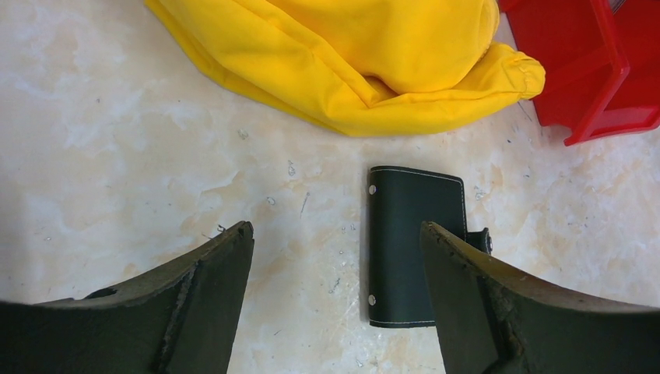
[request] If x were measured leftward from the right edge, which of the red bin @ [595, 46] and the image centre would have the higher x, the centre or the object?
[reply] the centre
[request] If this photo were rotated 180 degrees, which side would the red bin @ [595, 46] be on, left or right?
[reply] left
